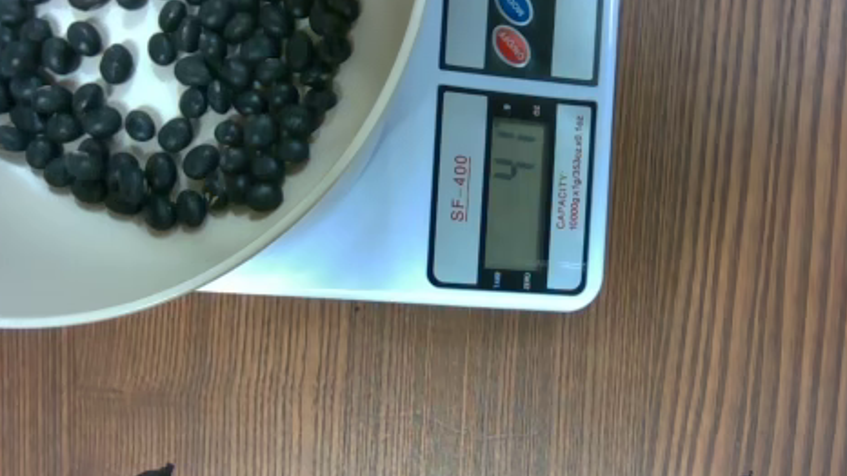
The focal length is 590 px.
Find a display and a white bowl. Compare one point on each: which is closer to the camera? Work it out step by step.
Display: at (513, 253), depth ≈ 20.3 cm
White bowl: at (8, 258), depth ≈ 15.0 cm
Depths: 15.0 < 20.3
Closer to the camera: white bowl
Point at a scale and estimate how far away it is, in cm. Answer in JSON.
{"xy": [464, 226], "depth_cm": 20.0}
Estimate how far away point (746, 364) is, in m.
0.23
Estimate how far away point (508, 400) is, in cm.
22.3
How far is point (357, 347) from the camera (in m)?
0.22
